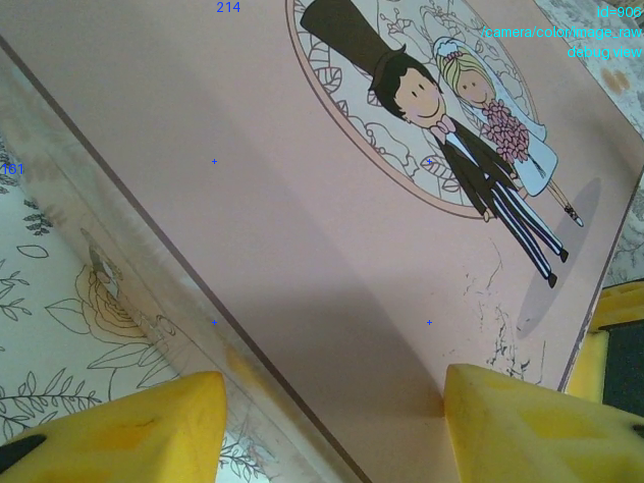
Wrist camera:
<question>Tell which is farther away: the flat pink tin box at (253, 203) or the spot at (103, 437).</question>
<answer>flat pink tin box at (253, 203)</answer>
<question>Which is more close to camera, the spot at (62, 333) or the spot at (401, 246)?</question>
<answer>spot at (401, 246)</answer>
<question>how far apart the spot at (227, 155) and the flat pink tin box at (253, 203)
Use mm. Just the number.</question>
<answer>13</answer>
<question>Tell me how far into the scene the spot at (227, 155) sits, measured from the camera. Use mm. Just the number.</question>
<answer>92</answer>
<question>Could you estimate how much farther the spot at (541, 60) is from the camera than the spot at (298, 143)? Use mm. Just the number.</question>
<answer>91</answer>
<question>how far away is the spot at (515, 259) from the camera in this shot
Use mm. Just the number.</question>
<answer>128</answer>
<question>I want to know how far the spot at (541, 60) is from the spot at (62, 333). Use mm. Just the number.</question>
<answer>240</answer>
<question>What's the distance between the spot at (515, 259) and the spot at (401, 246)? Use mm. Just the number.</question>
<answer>47</answer>
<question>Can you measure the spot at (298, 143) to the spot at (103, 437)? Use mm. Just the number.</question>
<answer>76</answer>
